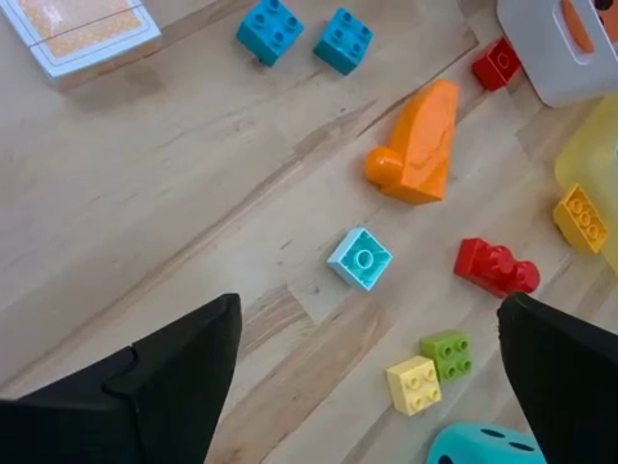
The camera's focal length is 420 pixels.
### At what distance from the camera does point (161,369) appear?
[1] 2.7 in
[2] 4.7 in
[1]

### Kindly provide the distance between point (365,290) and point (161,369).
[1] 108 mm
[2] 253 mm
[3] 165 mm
[2]

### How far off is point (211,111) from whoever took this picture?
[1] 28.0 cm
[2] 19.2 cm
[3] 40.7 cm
[1]

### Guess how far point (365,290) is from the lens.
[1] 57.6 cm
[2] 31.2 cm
[2]

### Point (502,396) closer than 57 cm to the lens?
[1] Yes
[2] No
[1]

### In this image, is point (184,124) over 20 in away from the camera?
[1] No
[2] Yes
[1]

